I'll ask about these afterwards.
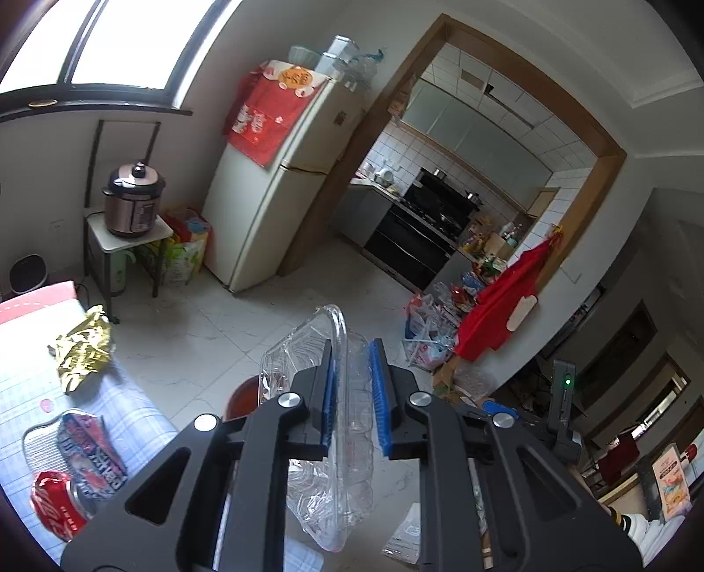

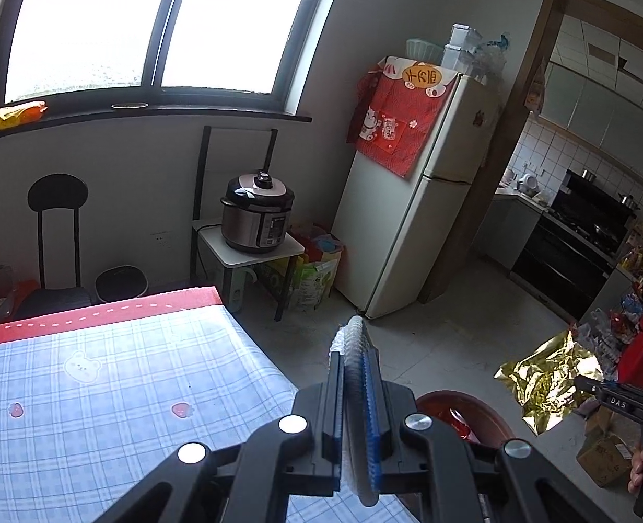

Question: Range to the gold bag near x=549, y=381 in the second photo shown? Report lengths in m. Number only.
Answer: 0.311

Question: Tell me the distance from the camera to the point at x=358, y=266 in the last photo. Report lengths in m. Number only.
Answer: 1.742

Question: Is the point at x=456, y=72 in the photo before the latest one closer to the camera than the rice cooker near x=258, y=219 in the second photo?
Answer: no

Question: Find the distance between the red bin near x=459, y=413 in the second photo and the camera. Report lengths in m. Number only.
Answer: 0.529

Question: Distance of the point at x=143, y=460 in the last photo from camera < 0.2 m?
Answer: no

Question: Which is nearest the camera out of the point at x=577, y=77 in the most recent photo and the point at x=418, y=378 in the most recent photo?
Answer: point at x=418, y=378 in the most recent photo

